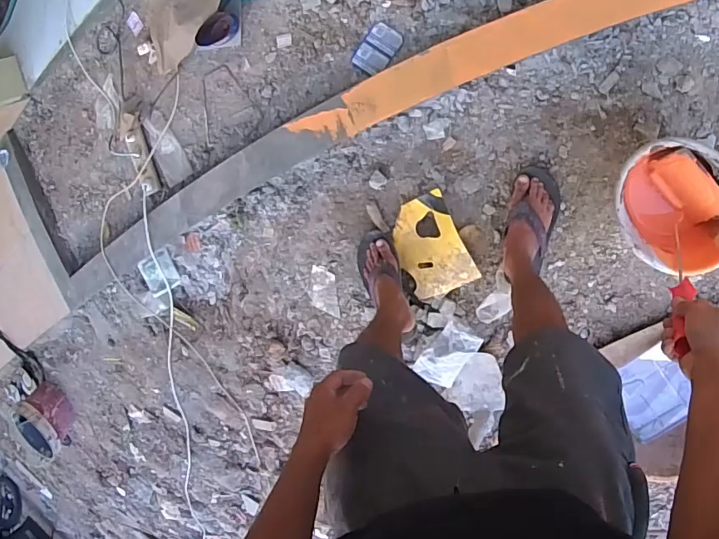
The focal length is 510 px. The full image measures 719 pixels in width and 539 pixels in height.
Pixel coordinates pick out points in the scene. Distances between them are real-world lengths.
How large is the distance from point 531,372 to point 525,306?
23.9 cm

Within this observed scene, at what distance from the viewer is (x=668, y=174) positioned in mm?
910

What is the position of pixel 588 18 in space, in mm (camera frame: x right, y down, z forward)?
(467, -559, 943)

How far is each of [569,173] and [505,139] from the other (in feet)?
0.558

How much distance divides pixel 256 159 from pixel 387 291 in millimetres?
495

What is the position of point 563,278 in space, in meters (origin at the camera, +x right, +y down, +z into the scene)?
(0.494, 0.023, 1.172)

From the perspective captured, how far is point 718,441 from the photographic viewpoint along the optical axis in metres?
0.389

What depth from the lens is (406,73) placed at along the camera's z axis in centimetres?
109.5

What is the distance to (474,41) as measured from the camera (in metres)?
1.034

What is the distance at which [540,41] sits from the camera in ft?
3.309

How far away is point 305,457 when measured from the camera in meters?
0.546

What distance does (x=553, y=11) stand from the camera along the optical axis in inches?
37.68

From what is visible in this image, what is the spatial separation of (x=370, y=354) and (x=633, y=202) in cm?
68.1

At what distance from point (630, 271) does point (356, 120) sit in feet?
2.468

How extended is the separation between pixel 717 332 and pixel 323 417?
1.501 feet

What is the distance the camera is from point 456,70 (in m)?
1.075

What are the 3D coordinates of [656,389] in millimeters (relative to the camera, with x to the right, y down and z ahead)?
(747, 323, 1133)

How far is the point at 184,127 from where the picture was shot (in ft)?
4.716
